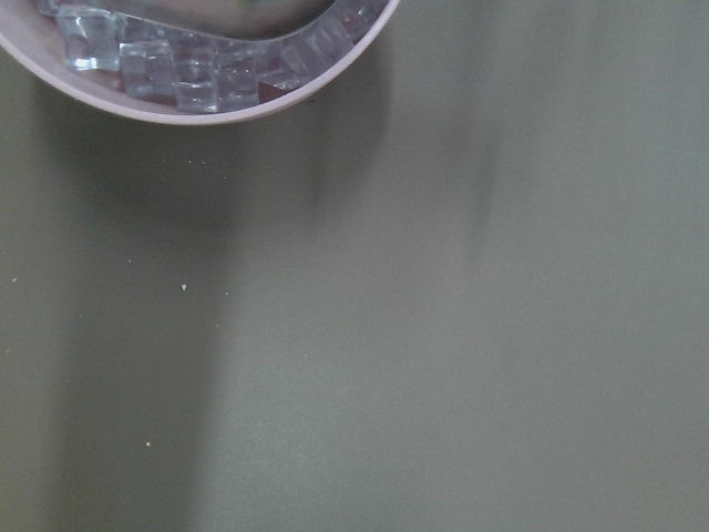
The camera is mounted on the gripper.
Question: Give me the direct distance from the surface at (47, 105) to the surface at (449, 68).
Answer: The surface at (449, 68) lies at a distance from the surface at (47, 105) of about 23.6 cm.

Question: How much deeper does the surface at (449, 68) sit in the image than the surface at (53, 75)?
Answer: Seen from the camera, the surface at (449, 68) lies further off than the surface at (53, 75) by about 10.0 cm.

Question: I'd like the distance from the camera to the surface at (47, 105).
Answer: The surface at (47, 105) sits 29.6 cm from the camera.

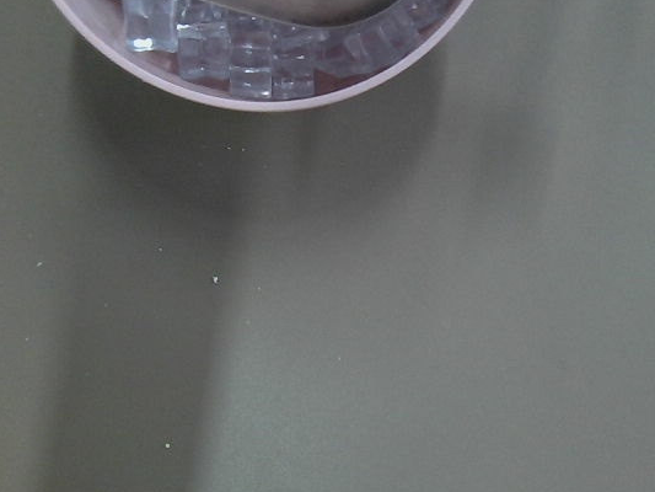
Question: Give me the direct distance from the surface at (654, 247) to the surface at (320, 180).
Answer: The surface at (320, 180) lies at a distance from the surface at (654, 247) of about 19.7 cm.

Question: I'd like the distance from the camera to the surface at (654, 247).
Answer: The surface at (654, 247) sits 32.7 cm from the camera.

